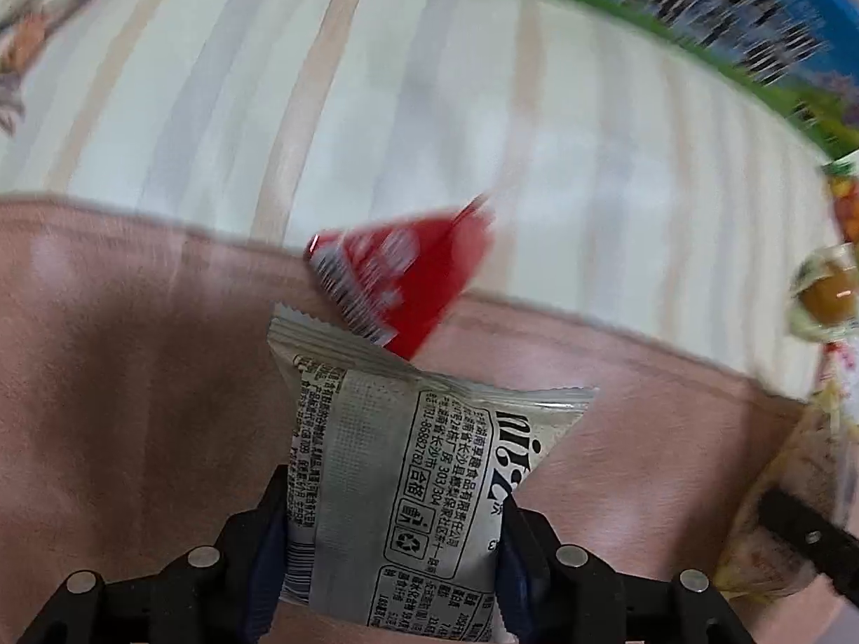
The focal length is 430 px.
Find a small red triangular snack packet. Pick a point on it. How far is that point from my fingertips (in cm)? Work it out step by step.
Where the fingertips would meet: at (386, 470), depth ≈ 13.1 cm
Small red triangular snack packet: at (390, 278), depth ≈ 12.4 cm
Ahead = object depth − fingertip depth = 12.4 − 13.1 = -0.7 cm
Right of the fingertips ≈ 0.1 cm
Down from the fingertips ≈ -5.8 cm
Straight-line distance = √(ahead² + right² + down²) = √((-0.7)² + 0.1² + (-5.8)²) = 5.8 cm
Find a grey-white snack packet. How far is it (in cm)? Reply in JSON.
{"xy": [407, 462], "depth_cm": 9.5}
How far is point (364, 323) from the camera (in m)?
0.128
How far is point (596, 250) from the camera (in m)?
0.141
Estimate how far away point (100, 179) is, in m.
0.131
